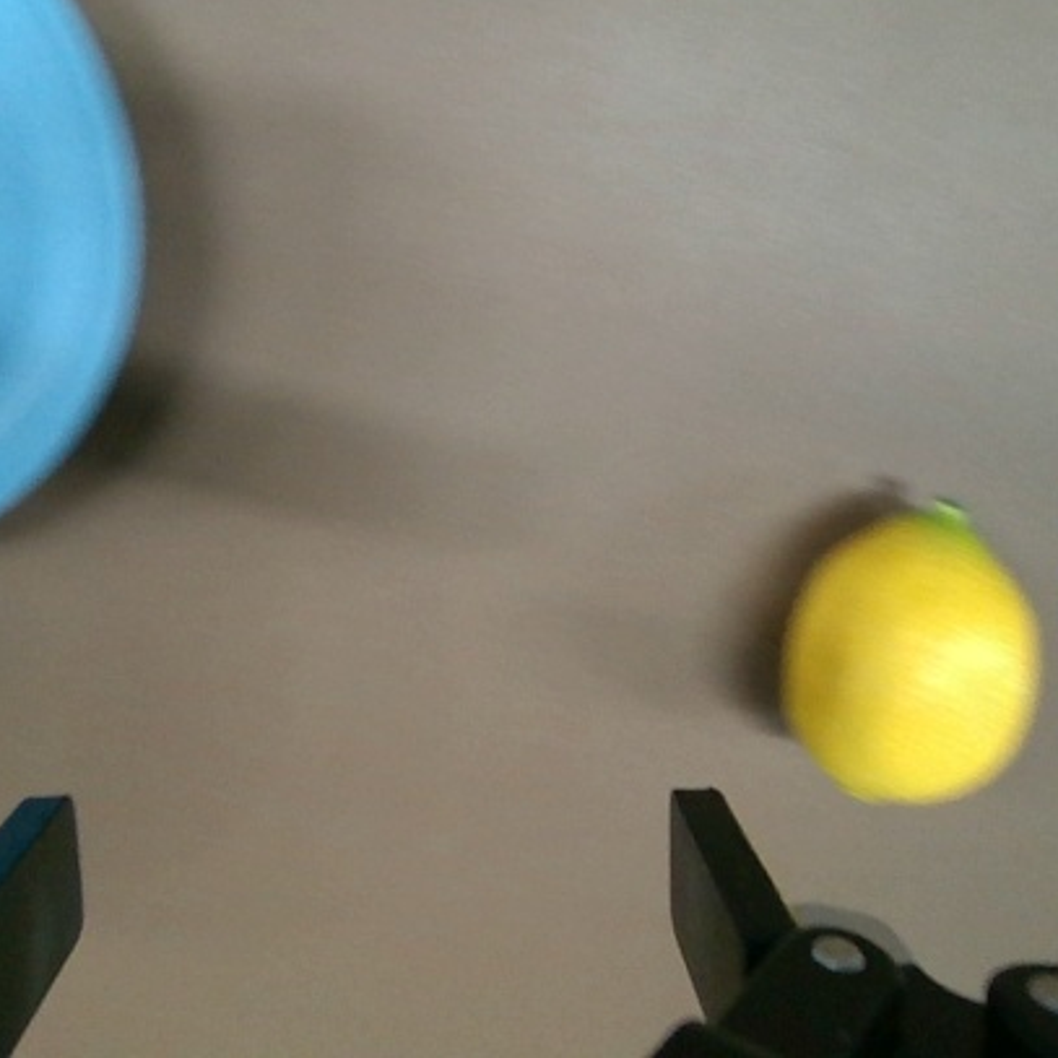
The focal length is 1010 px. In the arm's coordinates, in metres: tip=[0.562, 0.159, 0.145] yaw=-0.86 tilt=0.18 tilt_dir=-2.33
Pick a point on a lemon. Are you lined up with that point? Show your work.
Lemon: at (913, 661)
Spot straight below the gripper: (392, 494)
Error right in the picture ≈ 0.140 m
Error up in the picture ≈ -0.032 m
Picture right, in the arm's axes = (cos(yaw), sin(yaw)) = (cos(-0.86), sin(-0.86)) = (0.652, -0.758)
Picture up, in the arm's axes = (-sin(yaw), cos(yaw)) = (0.758, 0.652)
Move = error right × picture right + error up × picture up = 0.140 × (0.652, -0.758) + (-0.032) × (0.758, 0.652) = (0.067, -0.127) m
New position = tip + move = (0.562, 0.159) + (0.067, -0.127) = (0.629, 0.032) m
Distance to move = √(0.067² + (-0.127)²) = 0.144 m
Lined up (within 0.02 m)? 0.144 ≥ 0.02, so no
